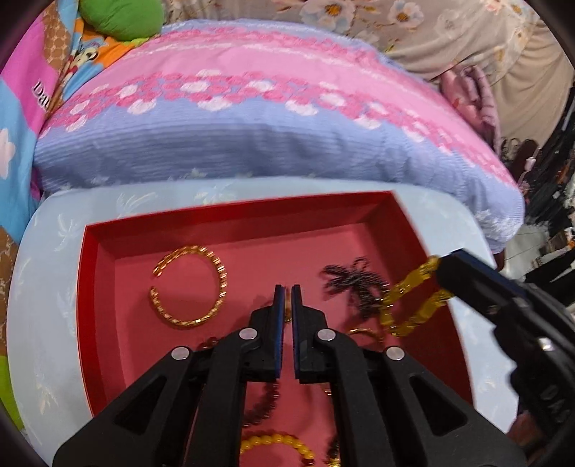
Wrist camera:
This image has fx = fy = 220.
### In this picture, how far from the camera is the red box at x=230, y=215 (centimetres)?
14.0 centimetres

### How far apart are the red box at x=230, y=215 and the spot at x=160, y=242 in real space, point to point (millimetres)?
57 millimetres

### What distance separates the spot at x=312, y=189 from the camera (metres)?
0.221 metres

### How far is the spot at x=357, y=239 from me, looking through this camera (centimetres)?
19.6 centimetres

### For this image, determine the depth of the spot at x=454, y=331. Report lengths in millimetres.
116 millimetres

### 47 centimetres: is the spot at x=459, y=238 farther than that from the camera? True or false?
false

